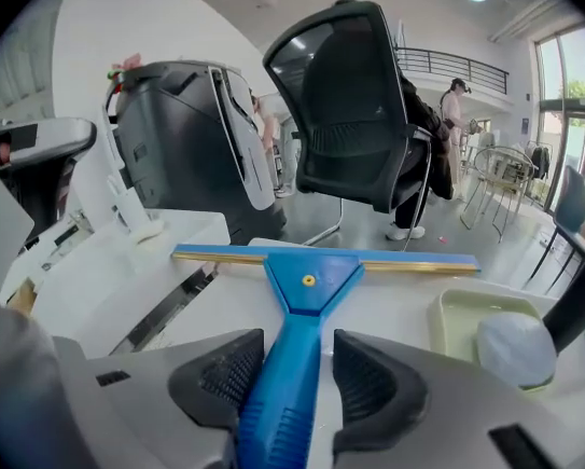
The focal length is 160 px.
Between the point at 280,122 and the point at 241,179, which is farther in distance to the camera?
the point at 280,122

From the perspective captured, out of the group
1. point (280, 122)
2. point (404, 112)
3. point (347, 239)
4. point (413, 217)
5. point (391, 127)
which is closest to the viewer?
point (404, 112)

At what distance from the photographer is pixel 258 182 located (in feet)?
3.023

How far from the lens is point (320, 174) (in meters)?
0.665

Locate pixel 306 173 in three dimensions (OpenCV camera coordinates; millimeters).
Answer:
(63, -280, 724)

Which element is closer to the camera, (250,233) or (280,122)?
(250,233)

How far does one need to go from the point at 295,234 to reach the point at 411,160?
2.861 feet

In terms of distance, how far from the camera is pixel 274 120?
158.4cm

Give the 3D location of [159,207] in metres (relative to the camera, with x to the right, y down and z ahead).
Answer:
(-0.565, -0.125, 0.591)

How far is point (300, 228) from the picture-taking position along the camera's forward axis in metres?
1.312

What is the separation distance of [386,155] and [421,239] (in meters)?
0.882

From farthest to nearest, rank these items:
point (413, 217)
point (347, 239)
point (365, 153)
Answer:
1. point (347, 239)
2. point (413, 217)
3. point (365, 153)

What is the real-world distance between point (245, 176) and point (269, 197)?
25.5 centimetres

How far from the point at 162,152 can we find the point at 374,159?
0.773 meters

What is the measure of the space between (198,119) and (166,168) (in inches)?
9.71

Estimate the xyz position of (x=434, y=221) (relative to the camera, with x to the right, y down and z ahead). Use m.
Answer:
(1.269, -0.140, 1.184)

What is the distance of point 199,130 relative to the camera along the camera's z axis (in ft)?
1.930

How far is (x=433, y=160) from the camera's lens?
601mm

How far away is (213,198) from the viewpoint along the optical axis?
71.5cm

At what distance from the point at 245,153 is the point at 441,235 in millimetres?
1491

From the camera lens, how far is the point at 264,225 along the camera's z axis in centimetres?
102.6

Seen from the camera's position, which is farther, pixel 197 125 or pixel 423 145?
pixel 197 125

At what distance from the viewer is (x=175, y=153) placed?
0.547 metres
